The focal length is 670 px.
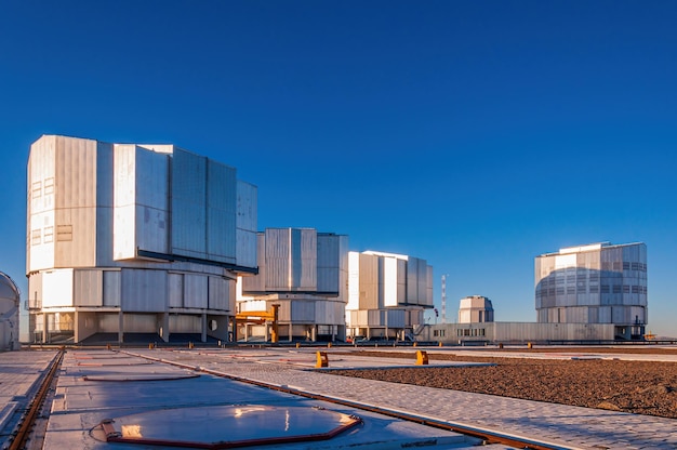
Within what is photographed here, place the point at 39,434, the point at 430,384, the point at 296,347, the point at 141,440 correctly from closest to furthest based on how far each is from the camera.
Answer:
the point at 141,440, the point at 39,434, the point at 430,384, the point at 296,347

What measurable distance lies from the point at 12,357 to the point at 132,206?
134ft

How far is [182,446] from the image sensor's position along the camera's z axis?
761 cm

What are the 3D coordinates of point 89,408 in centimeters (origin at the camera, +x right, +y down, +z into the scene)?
(-435, 320, 1173)

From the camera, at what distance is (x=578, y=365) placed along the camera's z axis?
91.0ft

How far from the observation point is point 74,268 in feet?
262

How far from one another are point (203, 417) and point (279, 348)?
54.6m

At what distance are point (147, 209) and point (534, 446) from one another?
7615 centimetres

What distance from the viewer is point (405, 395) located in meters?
14.3

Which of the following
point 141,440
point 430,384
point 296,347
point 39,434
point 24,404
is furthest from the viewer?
point 296,347

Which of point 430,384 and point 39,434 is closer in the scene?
point 39,434

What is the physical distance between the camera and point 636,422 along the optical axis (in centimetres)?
1013

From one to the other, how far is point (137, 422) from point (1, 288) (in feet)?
186

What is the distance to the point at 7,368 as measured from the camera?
1062 inches

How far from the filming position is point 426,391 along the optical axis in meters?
15.3

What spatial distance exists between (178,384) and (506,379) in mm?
9186

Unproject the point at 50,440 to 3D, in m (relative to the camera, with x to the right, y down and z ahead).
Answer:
(-3.61, 2.70, 8.41)

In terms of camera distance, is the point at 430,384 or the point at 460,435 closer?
the point at 460,435

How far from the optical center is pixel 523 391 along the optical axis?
15.4 m

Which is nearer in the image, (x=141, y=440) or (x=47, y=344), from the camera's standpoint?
(x=141, y=440)

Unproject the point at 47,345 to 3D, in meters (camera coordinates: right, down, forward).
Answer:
(-32.91, 13.61, 75.88)

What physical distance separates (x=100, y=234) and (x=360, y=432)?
76747 millimetres

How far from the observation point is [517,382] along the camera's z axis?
18078 mm
